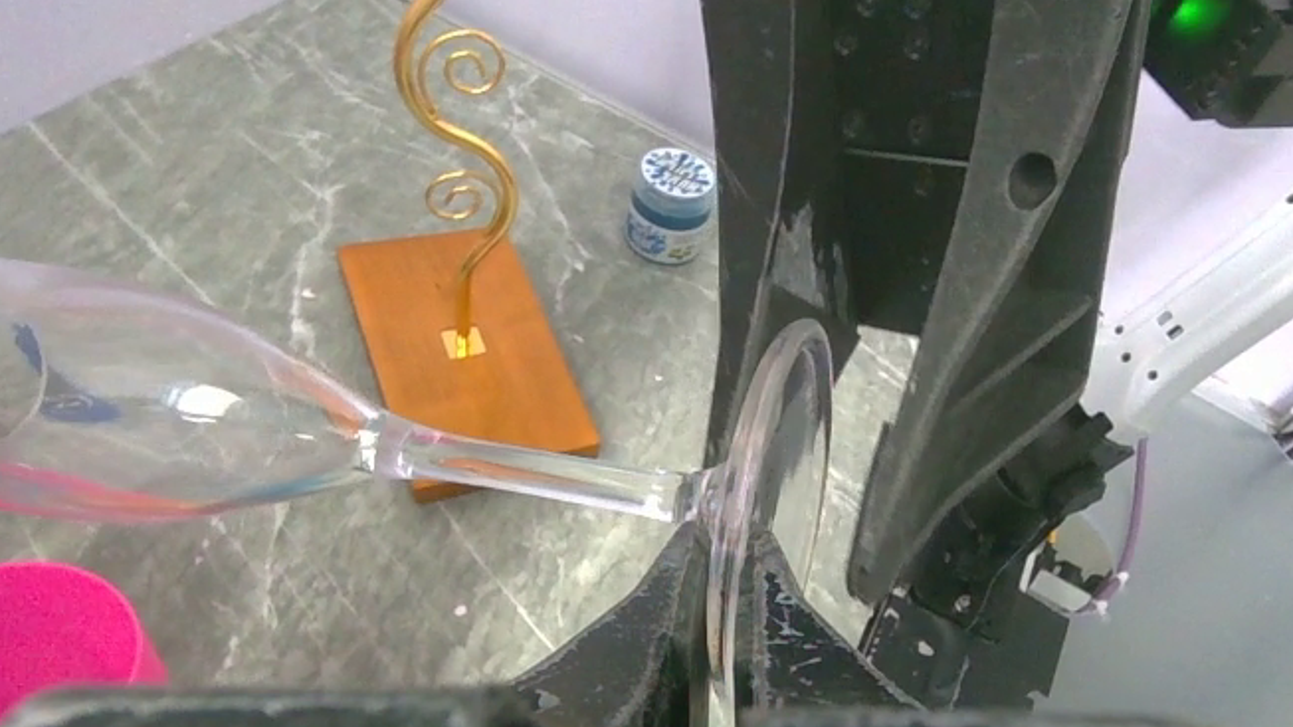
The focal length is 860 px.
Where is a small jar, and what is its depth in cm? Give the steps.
Pixel: (674, 197)
Edges: (661, 261), (683, 149)
Size in pixels = √((683 − 661)² + (261 − 149)²) = 114 px
True size ≈ 9.0 cm
Distance = focal length × true size ÷ size in pixels = 860 × 9.0 ÷ 114 = 67.9 cm
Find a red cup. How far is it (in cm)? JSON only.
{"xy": [32, 619], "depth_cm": 31.7}
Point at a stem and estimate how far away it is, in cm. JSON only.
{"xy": [410, 450], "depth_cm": 16.2}
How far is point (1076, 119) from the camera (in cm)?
13.8
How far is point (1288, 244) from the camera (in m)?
0.450
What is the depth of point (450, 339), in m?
0.583
